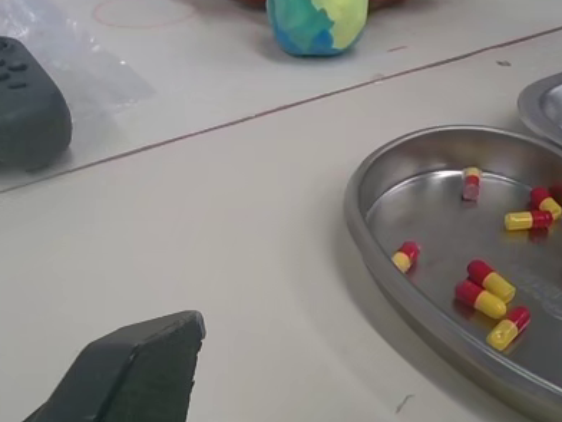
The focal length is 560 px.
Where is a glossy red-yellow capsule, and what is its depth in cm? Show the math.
Location: (483, 276)
Edge pixels: (469, 265), (513, 295)
Apparent span = √((513 − 469)² + (295 − 265)²) = 53 px
Physical span ≈ 2.1 cm
Depth = focal length × physical span ÷ apparent span = 560 × 2.1 ÷ 53 = 22.2 cm
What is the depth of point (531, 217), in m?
0.24
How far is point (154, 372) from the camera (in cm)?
7.8
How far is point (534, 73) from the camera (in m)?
0.36
